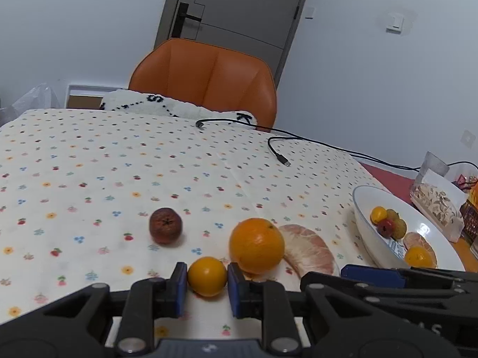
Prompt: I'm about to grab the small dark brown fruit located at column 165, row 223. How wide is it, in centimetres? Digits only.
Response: 2.4

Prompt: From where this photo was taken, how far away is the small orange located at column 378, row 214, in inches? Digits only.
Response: 11.6

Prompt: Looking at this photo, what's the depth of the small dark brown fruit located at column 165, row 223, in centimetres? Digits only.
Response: 18.5

